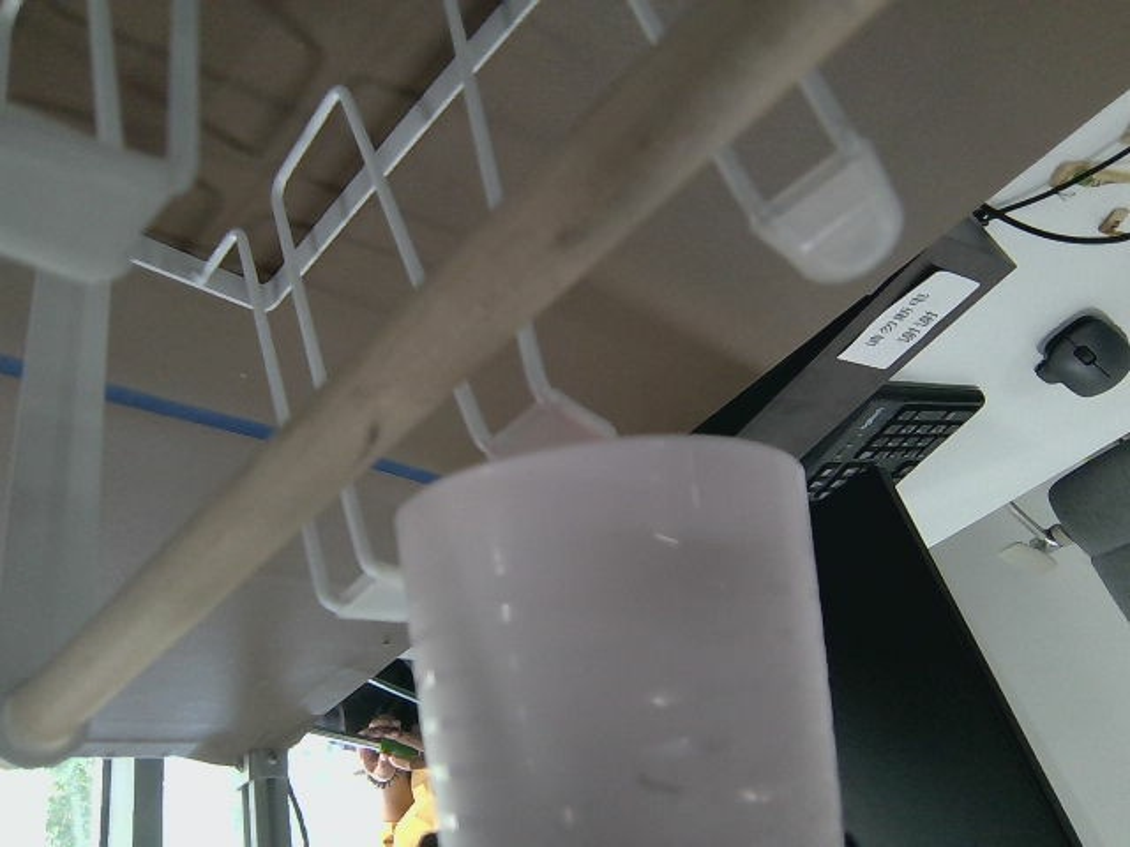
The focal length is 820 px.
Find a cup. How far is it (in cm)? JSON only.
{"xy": [618, 653], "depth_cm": 11.1}
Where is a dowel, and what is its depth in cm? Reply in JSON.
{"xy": [475, 353], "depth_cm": 10.6}
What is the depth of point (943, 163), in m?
0.35
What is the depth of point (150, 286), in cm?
29.2
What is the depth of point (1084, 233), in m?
0.59
